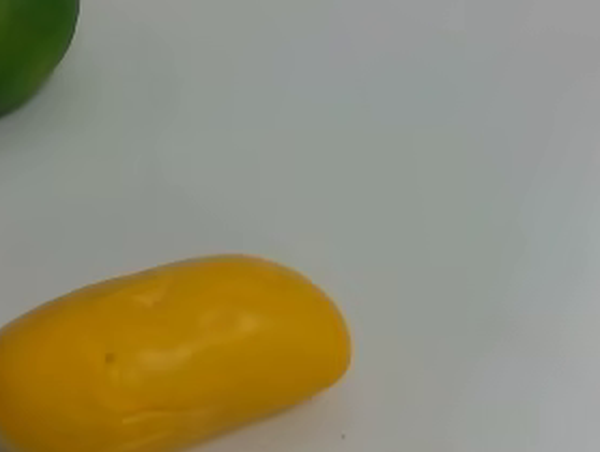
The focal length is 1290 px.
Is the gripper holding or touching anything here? No gripper is visible in the photo, and nothing appears to be held.
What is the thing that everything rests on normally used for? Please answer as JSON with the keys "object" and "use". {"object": "flat surface", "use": "supporting things placed on it"}
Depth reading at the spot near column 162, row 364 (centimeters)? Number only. 37.0
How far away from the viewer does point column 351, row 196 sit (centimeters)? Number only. 46.8
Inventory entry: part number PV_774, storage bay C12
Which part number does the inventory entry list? The entry lists part number PV_774.
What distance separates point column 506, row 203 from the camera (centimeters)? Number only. 46.7
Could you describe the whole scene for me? A glossy, rounded yellow object lies at the lower left, running off the edge of the photo. Part of a smooth green object shows in the top left corner. The rest is a plain, pale grey-white surface.
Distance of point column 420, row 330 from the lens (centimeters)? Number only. 43.0
